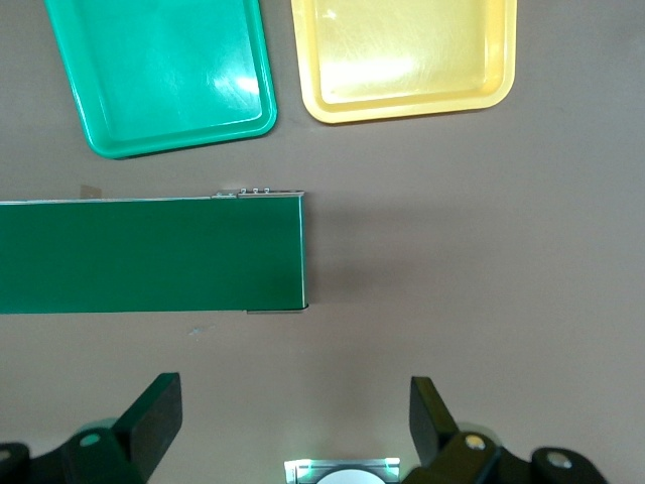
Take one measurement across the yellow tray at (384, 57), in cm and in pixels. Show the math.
Physical size ≈ 26.7 cm
Opposite edges: (298, 61), (514, 61)
Size in pixels = 514 - 298 = 216 px
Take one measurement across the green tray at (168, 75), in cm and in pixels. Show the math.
Physical size ≈ 25.0 cm
Opposite edges: (69, 81), (265, 49)
Size in pixels = √((265 - 69)² + (81 - 49)²) = 199 px
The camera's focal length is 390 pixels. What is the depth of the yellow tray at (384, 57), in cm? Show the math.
Depth = focal length × physical size / size in pixels = 390 × 26.7 / 216 = 48.2 cm
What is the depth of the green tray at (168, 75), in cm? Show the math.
Depth = focal length × physical size / size in pixels = 390 × 25.0 / 199 = 49.0 cm
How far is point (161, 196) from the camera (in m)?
0.550
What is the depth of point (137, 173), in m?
0.542
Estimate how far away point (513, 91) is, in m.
0.510
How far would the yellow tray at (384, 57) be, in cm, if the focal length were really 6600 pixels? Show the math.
Depth = focal length × physical size / size in pixels = 6600 × 26.7 / 216 = 815.8 cm
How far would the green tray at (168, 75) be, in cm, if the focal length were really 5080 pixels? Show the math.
Depth = focal length × physical size / size in pixels = 5080 × 25.0 / 199 = 638.2 cm
